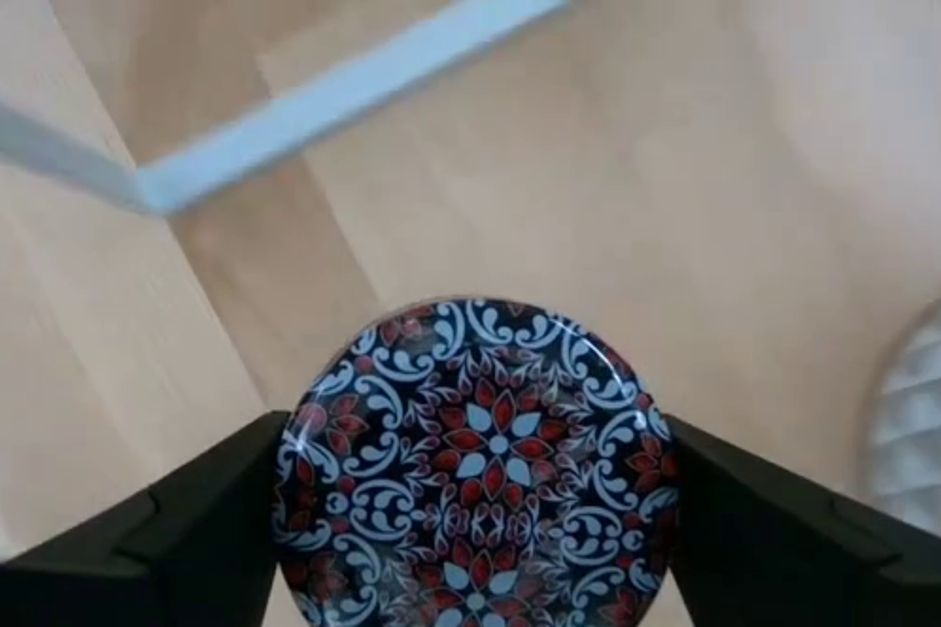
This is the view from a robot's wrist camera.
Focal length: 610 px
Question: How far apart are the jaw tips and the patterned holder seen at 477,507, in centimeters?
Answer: 2.2 centimeters

